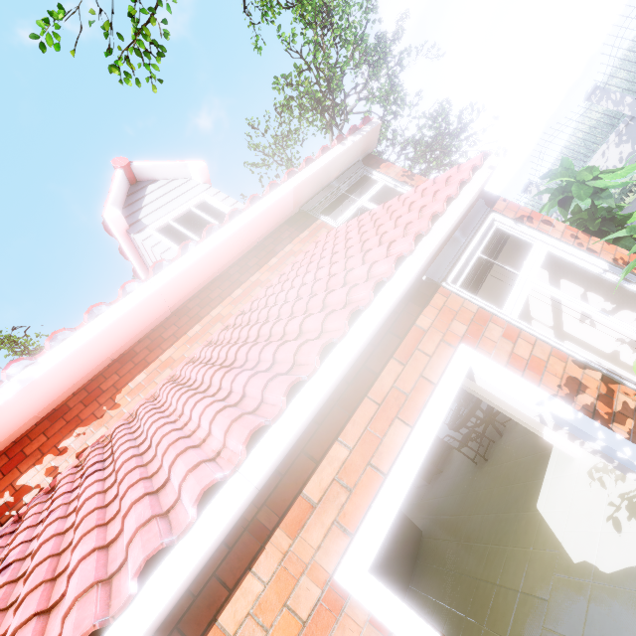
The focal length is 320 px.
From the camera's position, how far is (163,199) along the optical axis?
635cm

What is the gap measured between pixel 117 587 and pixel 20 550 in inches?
73.2

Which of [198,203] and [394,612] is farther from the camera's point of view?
[198,203]

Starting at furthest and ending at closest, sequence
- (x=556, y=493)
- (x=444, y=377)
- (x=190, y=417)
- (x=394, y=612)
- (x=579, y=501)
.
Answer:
1. (x=556, y=493)
2. (x=579, y=501)
3. (x=190, y=417)
4. (x=444, y=377)
5. (x=394, y=612)

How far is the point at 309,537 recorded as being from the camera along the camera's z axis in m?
1.77

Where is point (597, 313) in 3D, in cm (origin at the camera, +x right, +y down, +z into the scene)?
(247, -4, 281)

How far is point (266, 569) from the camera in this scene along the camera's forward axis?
5.50ft

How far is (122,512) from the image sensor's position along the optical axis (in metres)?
1.90

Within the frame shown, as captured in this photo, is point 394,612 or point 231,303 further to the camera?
point 231,303

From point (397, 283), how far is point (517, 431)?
5.57 metres

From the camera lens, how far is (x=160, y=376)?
4383 mm

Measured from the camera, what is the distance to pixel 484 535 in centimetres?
512

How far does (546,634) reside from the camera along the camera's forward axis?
312 centimetres

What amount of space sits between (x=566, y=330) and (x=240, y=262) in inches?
195

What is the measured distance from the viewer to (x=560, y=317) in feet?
13.3

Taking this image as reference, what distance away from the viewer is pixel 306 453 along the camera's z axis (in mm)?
2000

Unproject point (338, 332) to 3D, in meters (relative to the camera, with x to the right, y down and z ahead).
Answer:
(0.14, 0.10, 2.18)

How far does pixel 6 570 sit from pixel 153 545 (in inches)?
75.3

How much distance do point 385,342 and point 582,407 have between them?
146cm

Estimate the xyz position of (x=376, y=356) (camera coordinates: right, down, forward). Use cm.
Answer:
(44, 29, 240)

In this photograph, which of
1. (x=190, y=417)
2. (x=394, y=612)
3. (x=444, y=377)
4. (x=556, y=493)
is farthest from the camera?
(x=556, y=493)

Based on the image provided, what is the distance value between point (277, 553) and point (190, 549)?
49 cm
